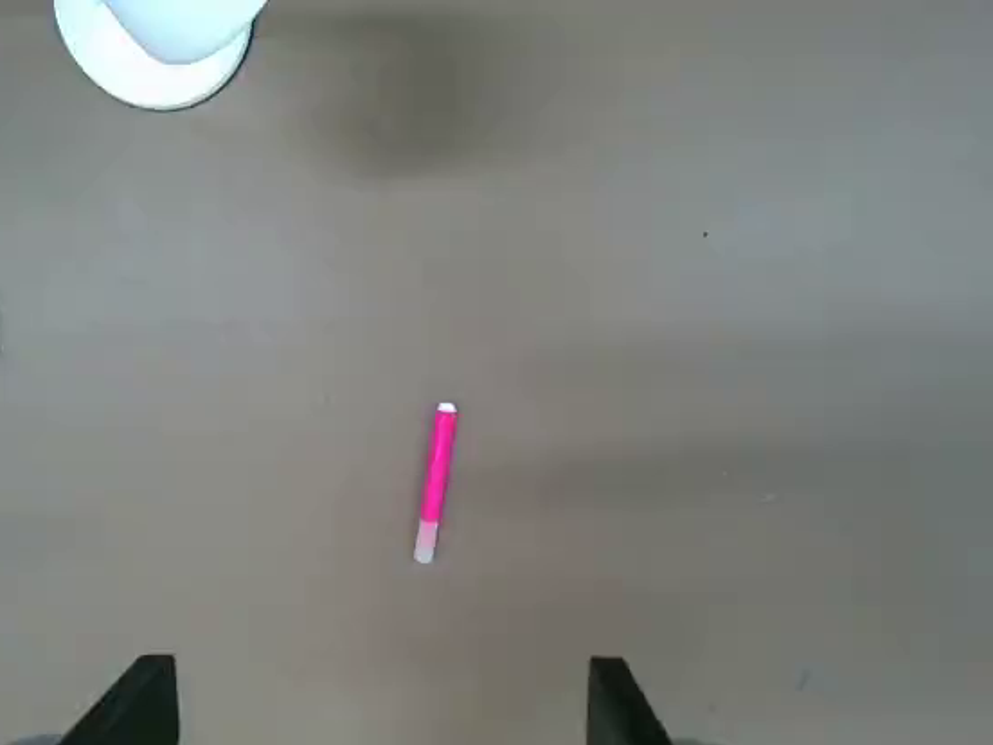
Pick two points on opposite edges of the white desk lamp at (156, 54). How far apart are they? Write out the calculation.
Actual size ≈ 12.3 cm
Edges: (72, 54), (245, 54)
Size in the image = 245 - 72 = 173 px
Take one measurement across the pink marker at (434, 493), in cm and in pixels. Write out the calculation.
Actual size ≈ 13.2 cm
Edges: (424, 561), (448, 403)
Size in the image = sqrt((448 - 424)^2 + (561 - 403)^2) = 160 px
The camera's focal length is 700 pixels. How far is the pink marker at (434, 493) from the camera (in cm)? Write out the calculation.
Distance = focal length * actual size / size in the image = 700 * 13.2 / 160 = 57.8 cm
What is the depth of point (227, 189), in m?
0.530
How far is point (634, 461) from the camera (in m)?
0.573
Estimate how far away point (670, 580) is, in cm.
59.2
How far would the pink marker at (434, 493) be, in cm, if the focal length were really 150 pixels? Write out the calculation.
Distance = focal length * actual size / size in the image = 150 * 13.2 / 160 = 12.4 cm
